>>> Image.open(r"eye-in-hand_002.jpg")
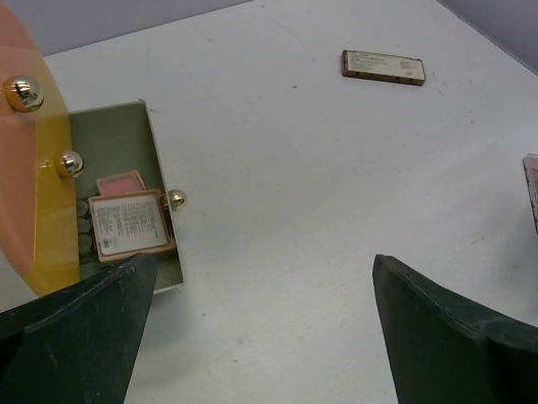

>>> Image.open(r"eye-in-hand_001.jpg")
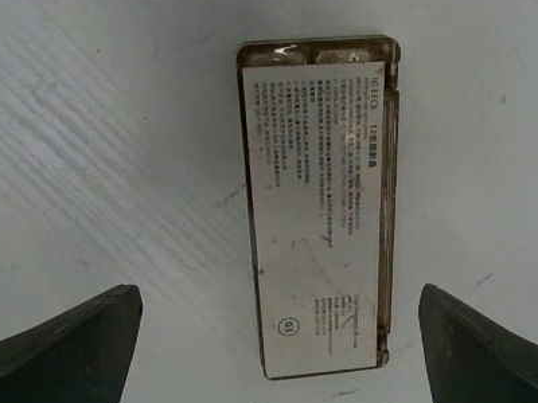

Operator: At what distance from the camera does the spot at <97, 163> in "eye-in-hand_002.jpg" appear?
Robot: 42.1 cm.
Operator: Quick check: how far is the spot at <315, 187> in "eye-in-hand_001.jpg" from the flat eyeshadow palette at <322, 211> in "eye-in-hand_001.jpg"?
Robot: 1.0 cm.
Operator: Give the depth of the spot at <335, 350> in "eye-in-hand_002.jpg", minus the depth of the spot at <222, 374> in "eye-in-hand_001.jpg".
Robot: 17.0 cm.
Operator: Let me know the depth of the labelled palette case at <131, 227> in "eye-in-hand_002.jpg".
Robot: 38.5 cm.
